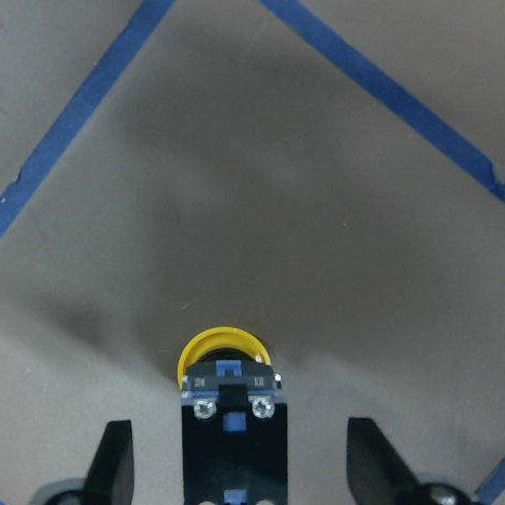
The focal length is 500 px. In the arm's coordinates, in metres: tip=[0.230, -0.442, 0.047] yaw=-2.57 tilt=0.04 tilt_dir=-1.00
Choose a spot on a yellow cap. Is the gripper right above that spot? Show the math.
Yellow cap: at (216, 338)
Spot straight below the gripper: (238, 442)
Error right in the picture ≈ -0.006 m
Error up in the picture ≈ 0.023 m
Picture right, in the arm's axes = (cos(yaw), sin(yaw)) = (cos(-2.57), sin(-2.57)) = (-0.841, -0.541)
Picture up, in the arm's axes = (-sin(yaw), cos(yaw)) = (0.541, -0.841)
Move = error right × picture right + error up × picture up = -0.006 × (-0.841, -0.541) + 0.023 × (0.541, -0.841) = (0.017, -0.016) m
New position = tip + move = (0.230, -0.442) + (0.017, -0.016) = (0.247, -0.458) m
Distance to move = √(0.017² + (-0.016)²) = 0.023 m
Lined up (within 0.02 m)? 0.023 ≥ 0.02, so no
